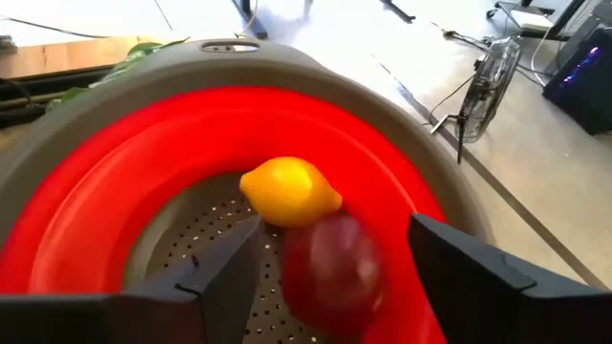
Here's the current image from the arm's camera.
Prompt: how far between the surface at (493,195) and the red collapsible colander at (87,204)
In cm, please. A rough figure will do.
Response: 178cm

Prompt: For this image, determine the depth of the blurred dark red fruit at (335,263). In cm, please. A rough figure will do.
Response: 16cm

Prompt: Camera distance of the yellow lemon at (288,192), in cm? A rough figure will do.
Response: 17cm

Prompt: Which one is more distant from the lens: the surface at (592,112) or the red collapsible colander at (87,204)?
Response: the surface at (592,112)

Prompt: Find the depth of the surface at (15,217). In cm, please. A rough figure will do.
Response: 12cm

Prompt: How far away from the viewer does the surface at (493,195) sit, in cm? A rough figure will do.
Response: 159cm

